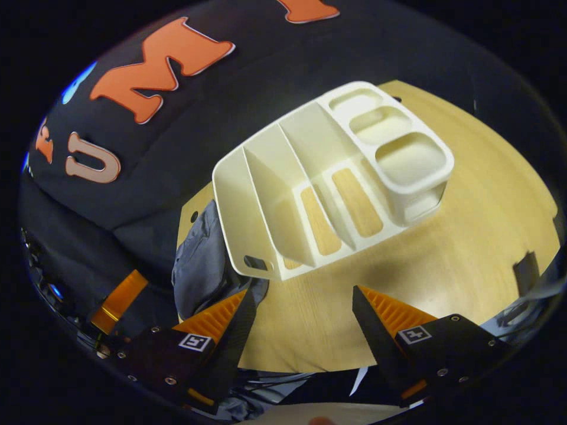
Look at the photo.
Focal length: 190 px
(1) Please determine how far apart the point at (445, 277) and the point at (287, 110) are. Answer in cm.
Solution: 62cm.
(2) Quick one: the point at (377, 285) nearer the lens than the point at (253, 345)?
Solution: Yes.
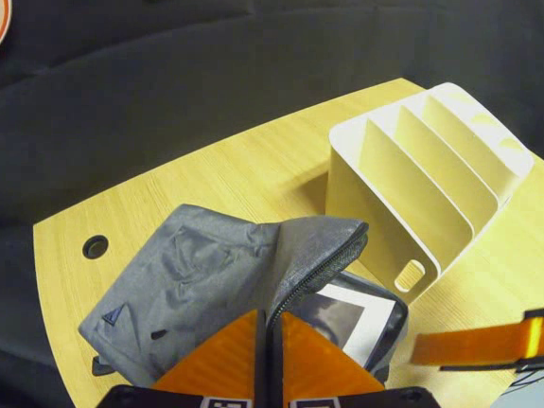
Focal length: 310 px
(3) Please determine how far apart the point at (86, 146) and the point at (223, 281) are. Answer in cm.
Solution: 37cm.
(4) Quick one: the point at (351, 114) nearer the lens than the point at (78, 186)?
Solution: No.
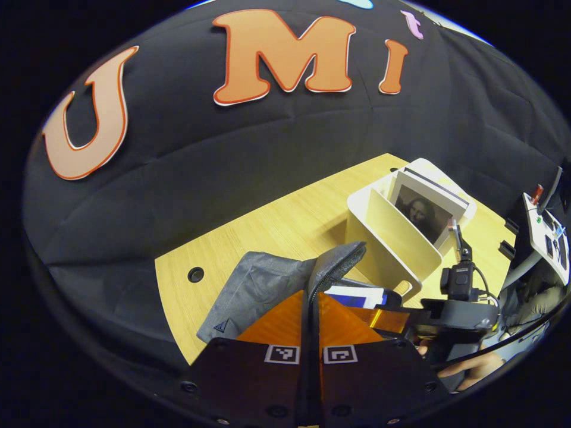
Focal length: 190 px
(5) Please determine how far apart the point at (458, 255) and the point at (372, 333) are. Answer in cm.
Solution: 23cm.
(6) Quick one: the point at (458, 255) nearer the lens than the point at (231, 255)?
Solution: Yes.
